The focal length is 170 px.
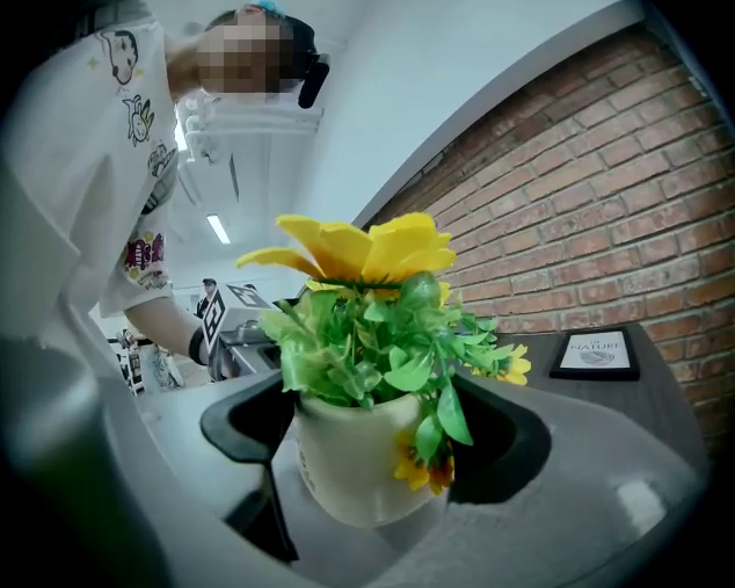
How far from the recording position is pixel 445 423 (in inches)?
3.00

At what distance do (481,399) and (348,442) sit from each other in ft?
0.244

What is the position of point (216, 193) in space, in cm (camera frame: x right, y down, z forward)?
(-214.6, -141.2, 179.8)

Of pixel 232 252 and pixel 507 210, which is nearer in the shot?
pixel 507 210

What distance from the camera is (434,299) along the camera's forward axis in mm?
96

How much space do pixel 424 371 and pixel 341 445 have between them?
0.212ft

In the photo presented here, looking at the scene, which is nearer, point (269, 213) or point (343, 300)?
point (343, 300)

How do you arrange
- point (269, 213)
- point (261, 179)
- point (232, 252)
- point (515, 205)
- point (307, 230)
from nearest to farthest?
point (307, 230) → point (515, 205) → point (261, 179) → point (269, 213) → point (232, 252)

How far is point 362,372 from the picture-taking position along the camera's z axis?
87 mm

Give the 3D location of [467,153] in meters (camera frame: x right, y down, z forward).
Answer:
(0.340, -0.472, 0.445)

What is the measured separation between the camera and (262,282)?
389.6cm

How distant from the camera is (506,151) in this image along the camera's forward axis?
34.2 cm

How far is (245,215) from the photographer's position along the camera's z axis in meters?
2.774

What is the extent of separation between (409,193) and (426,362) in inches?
31.89

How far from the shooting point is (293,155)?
185.5 cm

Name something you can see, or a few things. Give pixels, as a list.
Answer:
- pot (349, 462)

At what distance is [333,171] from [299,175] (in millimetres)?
1401

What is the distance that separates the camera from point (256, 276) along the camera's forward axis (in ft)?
12.632
